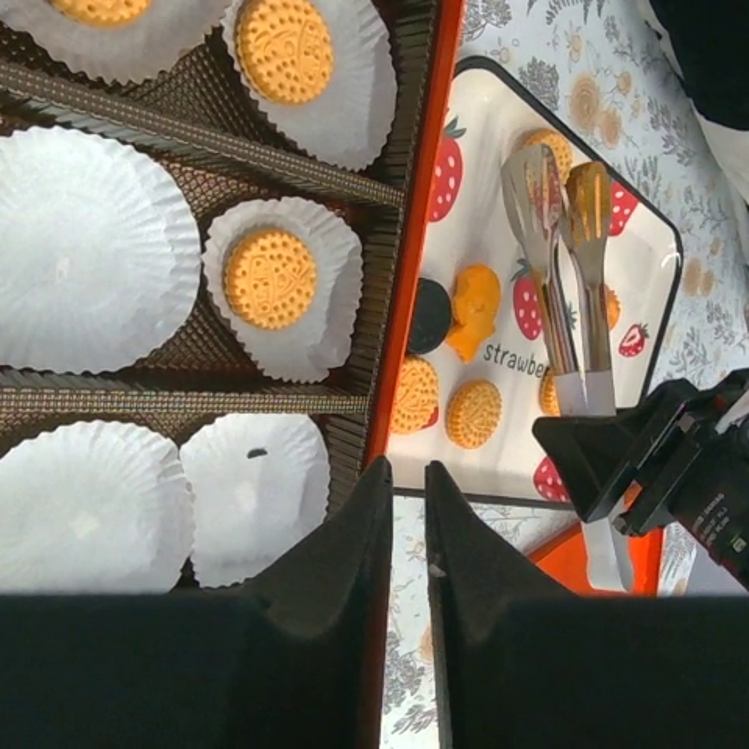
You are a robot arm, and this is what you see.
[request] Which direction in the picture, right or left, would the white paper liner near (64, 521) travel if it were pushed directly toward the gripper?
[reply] Right
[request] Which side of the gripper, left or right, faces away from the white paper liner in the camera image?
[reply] Right
